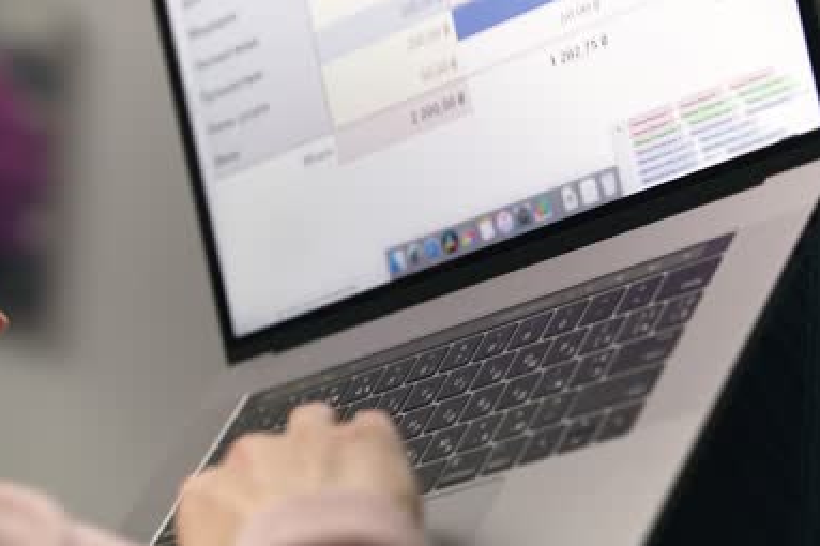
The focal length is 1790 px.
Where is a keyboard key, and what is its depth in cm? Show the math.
Position in the image: (615, 392)
Opposite edges: (570, 412), (660, 375)
Apparent span = √((660 − 570)² + (412 − 375)²) = 97 px
Physical span ≈ 4.0 cm
Distance = focal length × physical span / apparent span = 1790 × 4.0 / 97 = 73.8 cm
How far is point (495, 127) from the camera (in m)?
0.97
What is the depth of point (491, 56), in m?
0.97
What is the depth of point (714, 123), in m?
0.90
